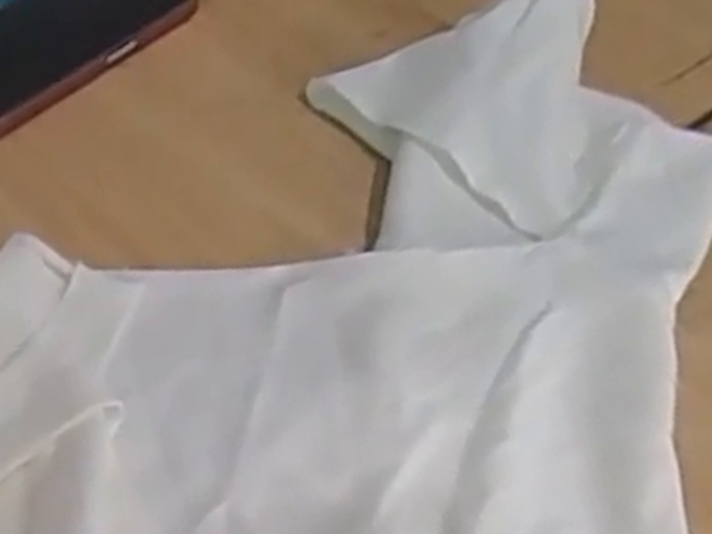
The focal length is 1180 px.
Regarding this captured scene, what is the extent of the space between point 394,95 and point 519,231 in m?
0.097

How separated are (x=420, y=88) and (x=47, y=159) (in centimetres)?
18.4

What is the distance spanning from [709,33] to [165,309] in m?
0.336

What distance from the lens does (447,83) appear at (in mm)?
587

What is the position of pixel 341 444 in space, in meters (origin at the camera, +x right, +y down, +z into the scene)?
(-0.008, 0.068, 0.471)

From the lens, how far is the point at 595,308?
1.711 ft

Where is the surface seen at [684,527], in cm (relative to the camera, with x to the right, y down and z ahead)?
(10.8, 9.0, 46.0)

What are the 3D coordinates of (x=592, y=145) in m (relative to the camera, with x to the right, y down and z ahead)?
(0.102, -0.057, 0.581)

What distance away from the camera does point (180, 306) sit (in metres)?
0.508

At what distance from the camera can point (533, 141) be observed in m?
0.576

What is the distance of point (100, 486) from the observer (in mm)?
435

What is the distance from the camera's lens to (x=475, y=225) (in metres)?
0.542

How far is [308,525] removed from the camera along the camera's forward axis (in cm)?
44.5

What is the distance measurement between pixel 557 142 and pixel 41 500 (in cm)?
29.2

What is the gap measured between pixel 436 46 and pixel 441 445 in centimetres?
21.8

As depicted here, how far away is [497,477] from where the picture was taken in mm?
462

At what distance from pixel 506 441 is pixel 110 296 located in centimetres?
16.6

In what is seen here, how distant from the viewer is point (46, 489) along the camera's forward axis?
42.7 cm
